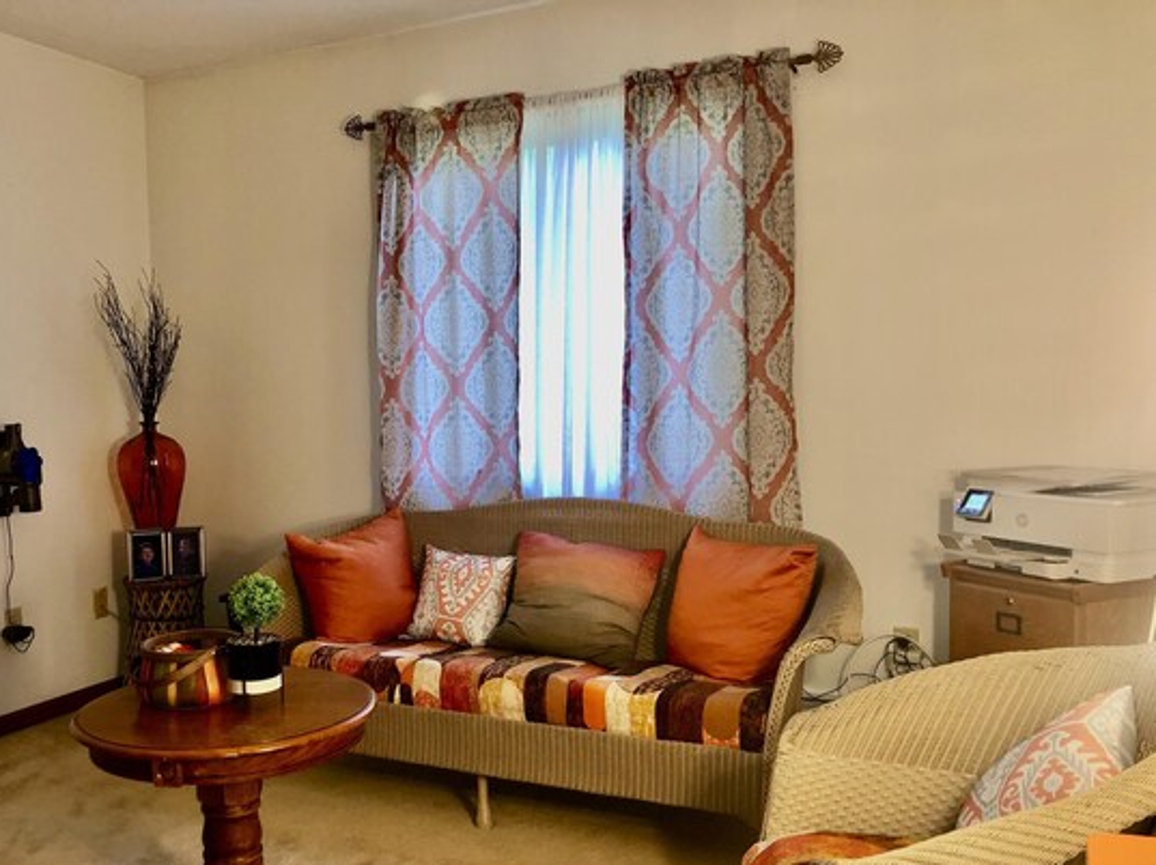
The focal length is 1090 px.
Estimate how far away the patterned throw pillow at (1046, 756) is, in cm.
169.0
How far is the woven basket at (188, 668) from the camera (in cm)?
241.6
